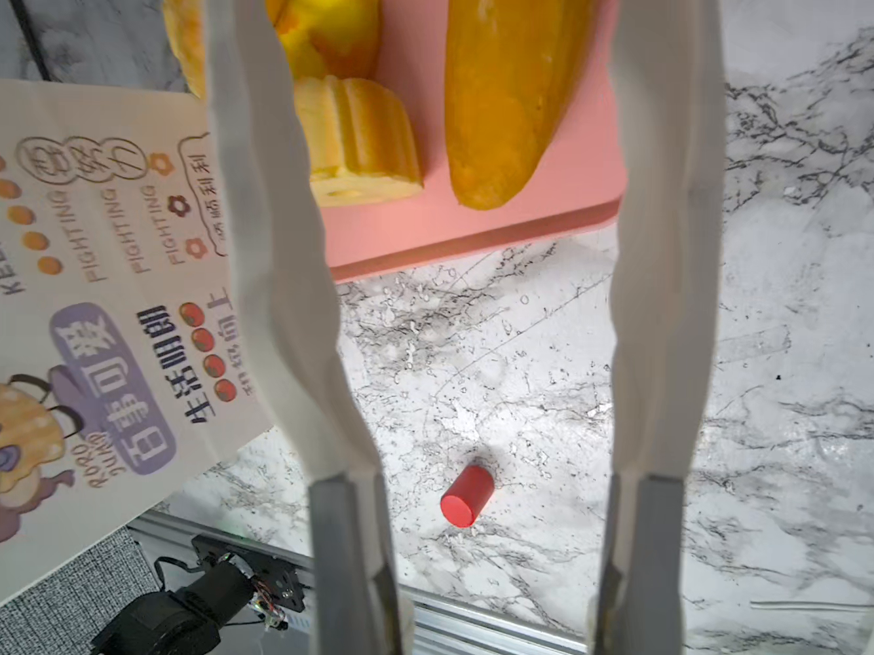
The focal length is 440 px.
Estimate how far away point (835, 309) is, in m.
0.214
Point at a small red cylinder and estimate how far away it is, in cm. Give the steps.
Pixel: (464, 500)
Endpoints: (449, 520), (487, 472)
Size in pixels = √((487 − 449)² + (520 − 472)²) = 61 px
Physical size ≈ 4.4 cm
Distance = focal length × physical size ÷ size in pixels = 440 × 4.4 ÷ 61 = 31.7 cm
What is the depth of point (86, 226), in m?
0.234
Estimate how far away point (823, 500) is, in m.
0.249
